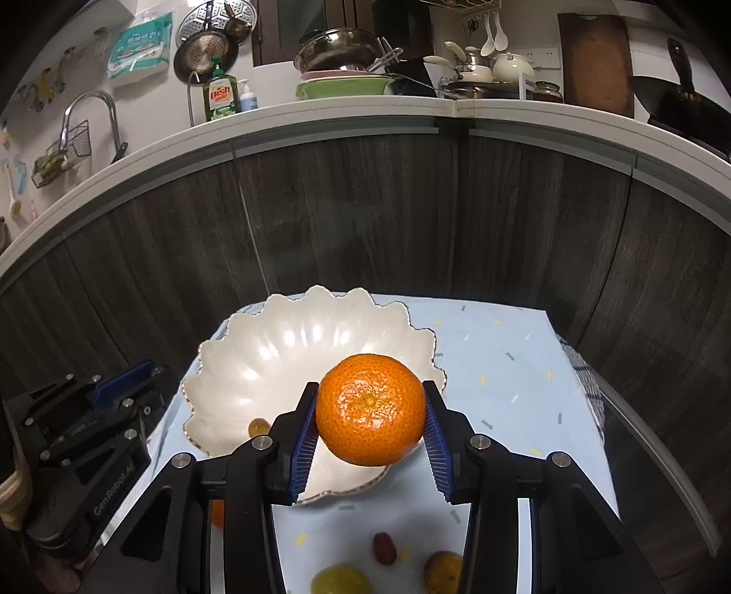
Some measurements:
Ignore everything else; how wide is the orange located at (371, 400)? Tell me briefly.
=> 3.9 cm wide.
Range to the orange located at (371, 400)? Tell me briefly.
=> Looks like 9.2 cm.
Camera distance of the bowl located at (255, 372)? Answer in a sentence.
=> It's 34.7 cm away.
